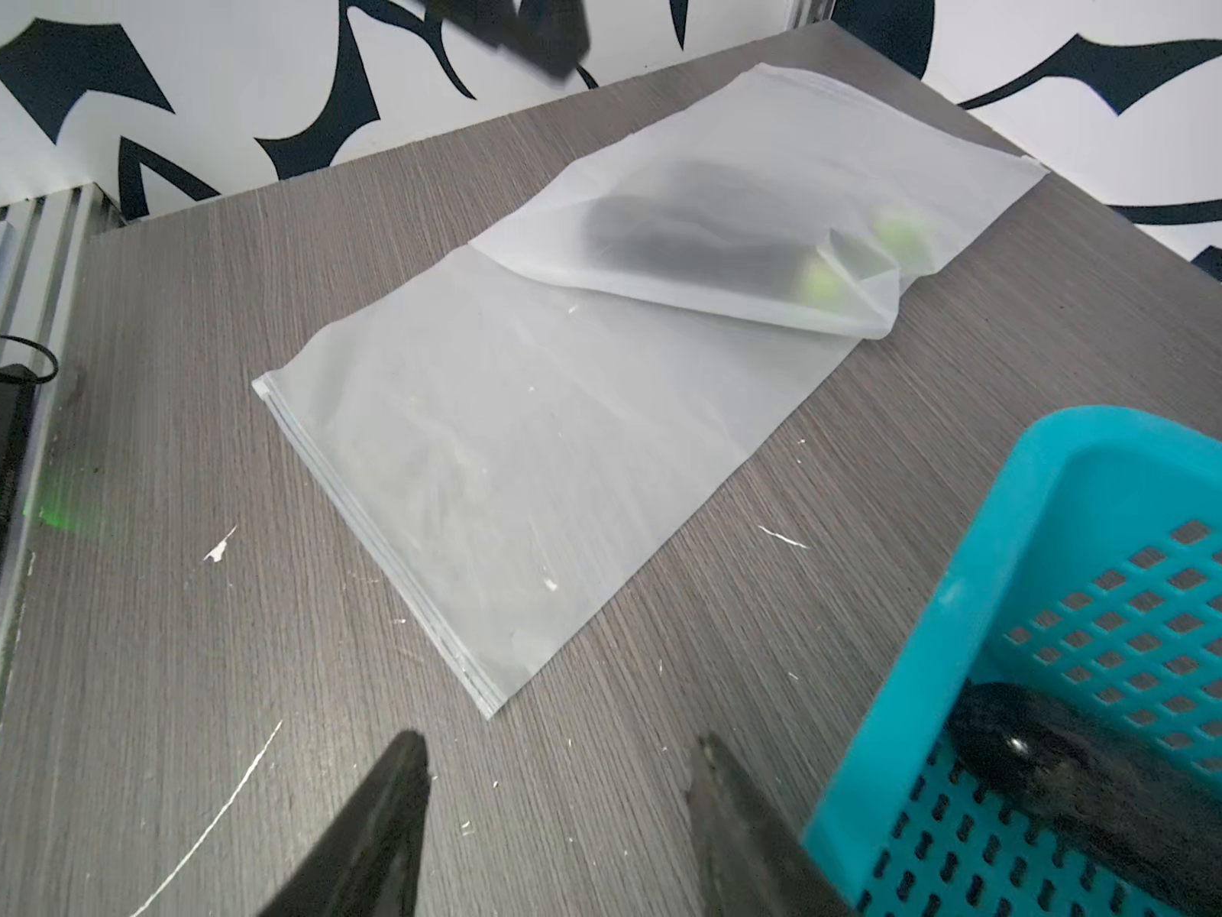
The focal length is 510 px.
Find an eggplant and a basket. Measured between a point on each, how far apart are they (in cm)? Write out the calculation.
Eggplant: at (1041, 754), depth ≈ 16.9 cm
Basket: at (931, 621), depth ≈ 12.9 cm
Gap across the image ≈ 8.3 cm
Depth gap = 16.9 - 12.9 = 4.0 cm
Total distance = √(gap across the image² + depth gap²) = √(8.3² + 4.0²) = 9.2 cm
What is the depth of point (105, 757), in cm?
22.5
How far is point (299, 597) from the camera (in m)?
0.254
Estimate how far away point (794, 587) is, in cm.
23.9
